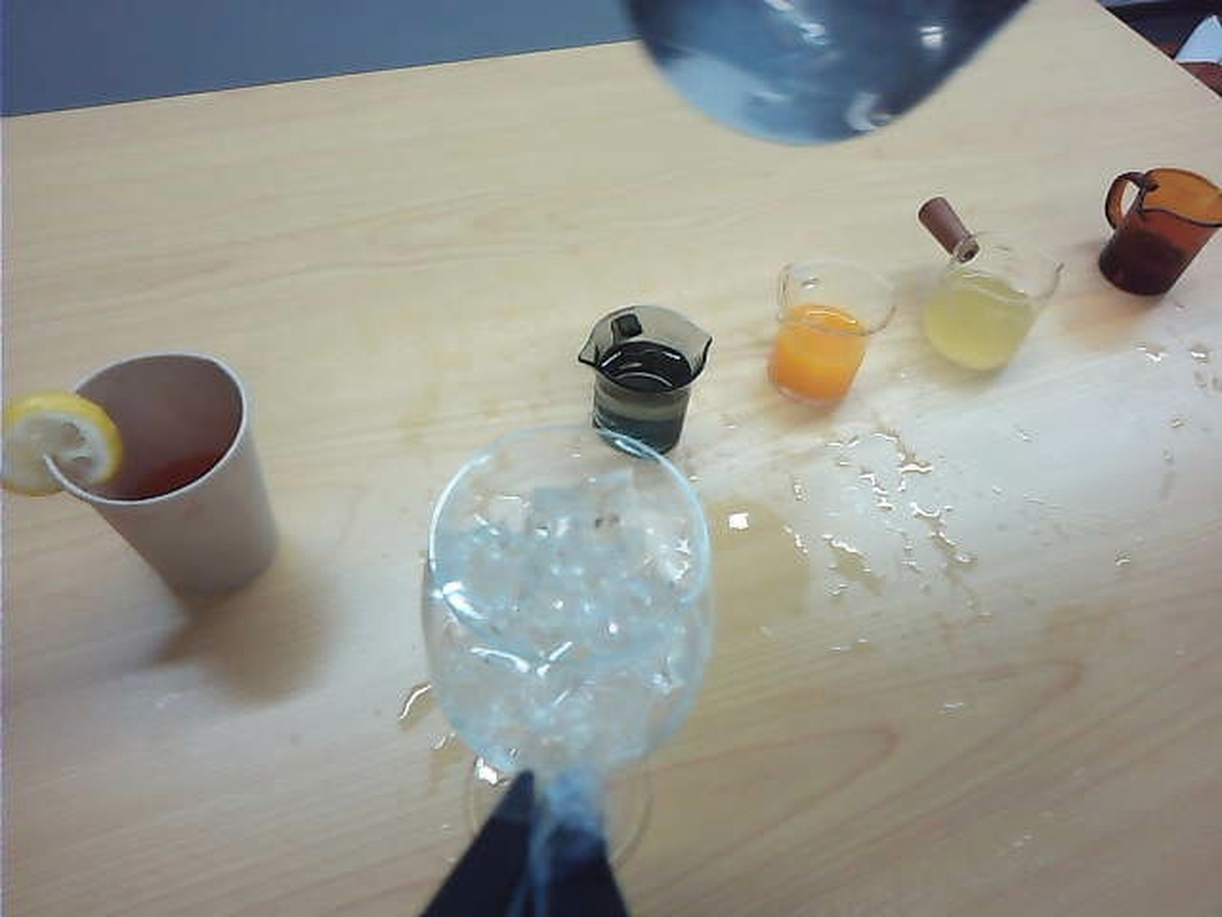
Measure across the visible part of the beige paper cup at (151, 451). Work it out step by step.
Real size ≈ 10.3 cm
Edges: (131, 358), (182, 591)
Size in the image = √((182 − 131)² + (591 − 358)²) = 239 px
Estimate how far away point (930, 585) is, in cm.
43.1
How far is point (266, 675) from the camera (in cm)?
37.7
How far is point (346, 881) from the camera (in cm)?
33.2
